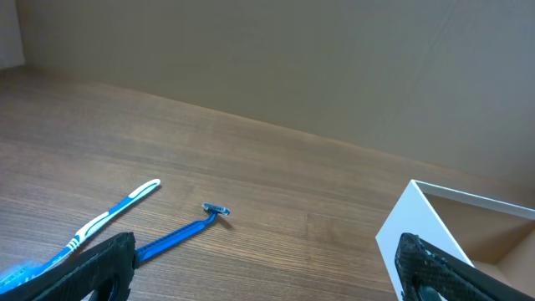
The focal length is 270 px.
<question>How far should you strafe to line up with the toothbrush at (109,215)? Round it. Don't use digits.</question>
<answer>Left by seven inches.</answer>
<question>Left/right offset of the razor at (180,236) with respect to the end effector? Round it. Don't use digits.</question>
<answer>Left by four inches.</answer>
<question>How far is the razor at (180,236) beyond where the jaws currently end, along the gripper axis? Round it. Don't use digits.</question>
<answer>Six inches.</answer>
